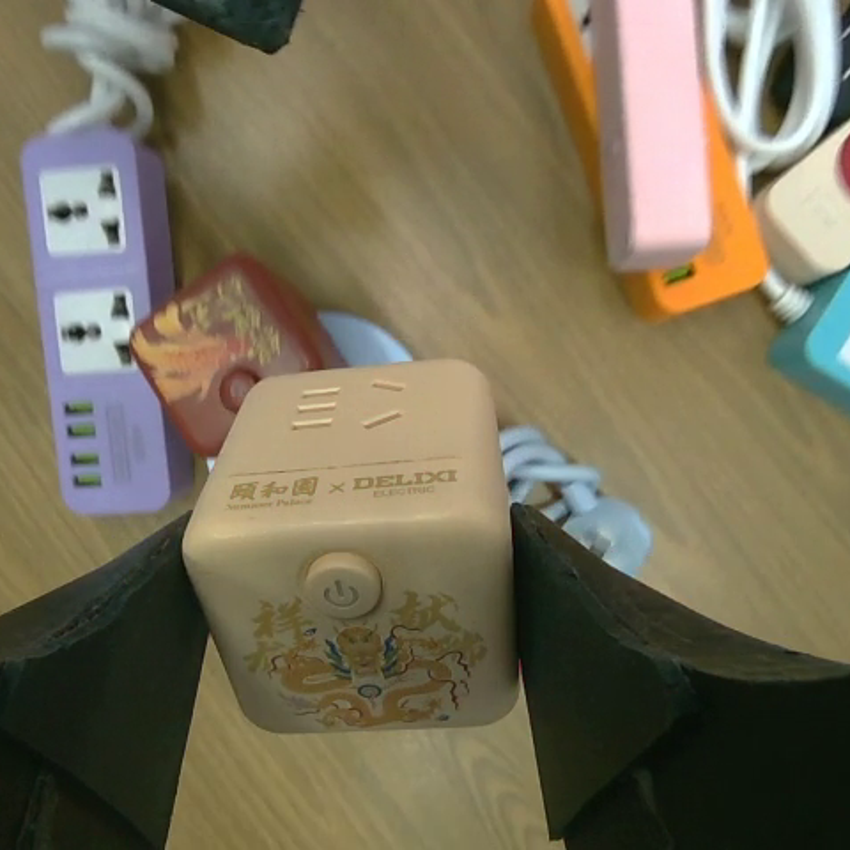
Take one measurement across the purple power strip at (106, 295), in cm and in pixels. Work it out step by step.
Physical size: about 15.8 cm
Opposite edges: (88, 132), (132, 511)
Size in pixels = sqrt((132 - 88)^2 + (511 - 132)^2) = 382 px
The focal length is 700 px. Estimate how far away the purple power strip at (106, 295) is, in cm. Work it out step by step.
Distance = focal length * physical size / size in pixels = 700 * 15.8 / 382 = 29.0 cm
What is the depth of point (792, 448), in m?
0.312
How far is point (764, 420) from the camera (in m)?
0.312
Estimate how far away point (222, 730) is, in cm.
32.7
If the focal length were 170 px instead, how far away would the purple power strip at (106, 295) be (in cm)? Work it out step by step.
Distance = focal length * physical size / size in pixels = 170 * 15.8 / 382 = 7.0 cm
